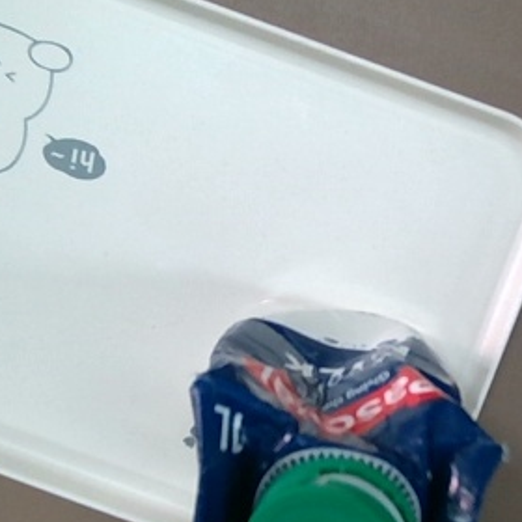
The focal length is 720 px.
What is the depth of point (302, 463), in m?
0.17
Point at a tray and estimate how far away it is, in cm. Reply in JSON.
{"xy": [79, 168], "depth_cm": 31.2}
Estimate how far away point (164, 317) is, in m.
0.32
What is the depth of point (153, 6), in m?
0.31
